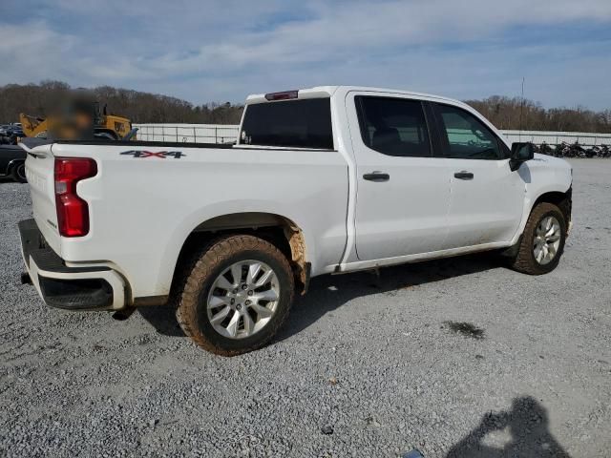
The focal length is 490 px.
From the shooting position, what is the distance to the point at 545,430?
9.07ft

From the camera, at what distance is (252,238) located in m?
3.49

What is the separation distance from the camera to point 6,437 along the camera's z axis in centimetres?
255

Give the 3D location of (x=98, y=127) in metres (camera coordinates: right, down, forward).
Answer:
(-6.87, -3.38, 16.41)

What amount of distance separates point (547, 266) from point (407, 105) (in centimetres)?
275

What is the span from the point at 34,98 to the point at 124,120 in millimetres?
17244

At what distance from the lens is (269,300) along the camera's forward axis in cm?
356

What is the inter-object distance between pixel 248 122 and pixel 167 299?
99.3 inches

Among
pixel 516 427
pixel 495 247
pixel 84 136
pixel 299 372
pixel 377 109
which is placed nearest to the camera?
pixel 516 427

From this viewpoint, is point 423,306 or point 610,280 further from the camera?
point 610,280

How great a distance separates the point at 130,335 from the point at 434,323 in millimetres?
2499

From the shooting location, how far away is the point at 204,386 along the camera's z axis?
3.13 metres

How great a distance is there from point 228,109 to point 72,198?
102 ft

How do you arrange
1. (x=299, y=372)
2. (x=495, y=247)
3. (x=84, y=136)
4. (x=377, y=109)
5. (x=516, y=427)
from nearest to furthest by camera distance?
(x=516, y=427)
(x=299, y=372)
(x=377, y=109)
(x=495, y=247)
(x=84, y=136)

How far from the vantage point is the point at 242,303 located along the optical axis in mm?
3469

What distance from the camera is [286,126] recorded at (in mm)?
4602

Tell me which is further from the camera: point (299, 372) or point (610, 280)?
point (610, 280)

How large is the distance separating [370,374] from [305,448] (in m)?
0.91

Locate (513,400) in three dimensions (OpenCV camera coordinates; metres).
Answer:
(1.28, 1.06, 3.05)

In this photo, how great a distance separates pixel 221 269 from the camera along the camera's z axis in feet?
10.9

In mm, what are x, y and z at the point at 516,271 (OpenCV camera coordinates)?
(2496, 504, 5852)

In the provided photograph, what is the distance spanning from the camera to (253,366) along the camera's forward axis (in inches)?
134

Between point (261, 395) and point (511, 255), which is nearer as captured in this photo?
point (261, 395)
